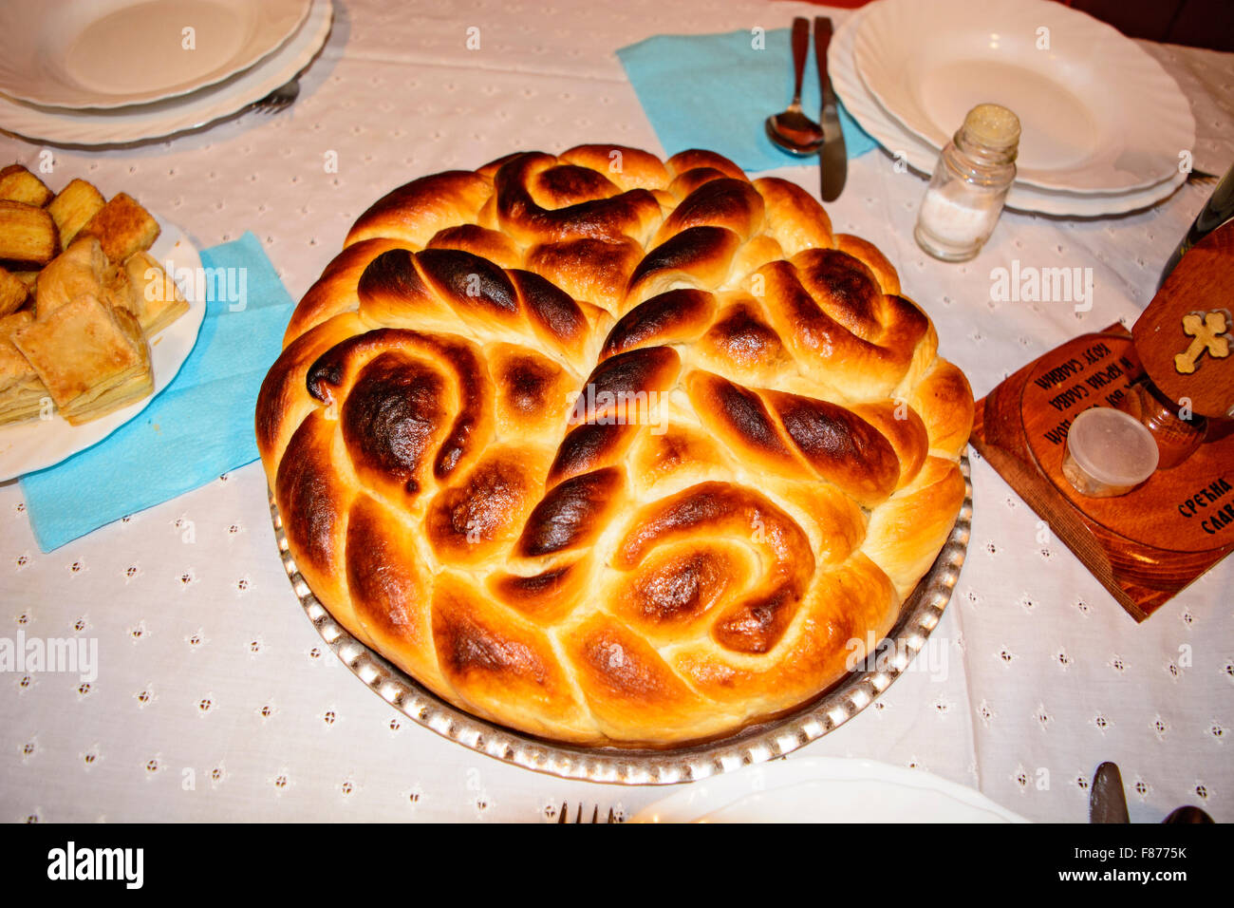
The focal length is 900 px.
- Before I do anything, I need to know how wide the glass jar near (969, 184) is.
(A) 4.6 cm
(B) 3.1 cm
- (A) 4.6 cm
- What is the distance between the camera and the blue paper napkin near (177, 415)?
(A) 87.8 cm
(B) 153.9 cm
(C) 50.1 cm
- (C) 50.1 cm
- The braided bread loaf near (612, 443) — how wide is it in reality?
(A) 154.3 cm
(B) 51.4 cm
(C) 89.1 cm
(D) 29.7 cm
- (D) 29.7 cm
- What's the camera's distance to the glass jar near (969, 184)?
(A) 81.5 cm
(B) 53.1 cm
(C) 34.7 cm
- (B) 53.1 cm
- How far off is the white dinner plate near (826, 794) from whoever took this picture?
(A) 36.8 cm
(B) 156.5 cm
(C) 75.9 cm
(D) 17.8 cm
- (A) 36.8 cm
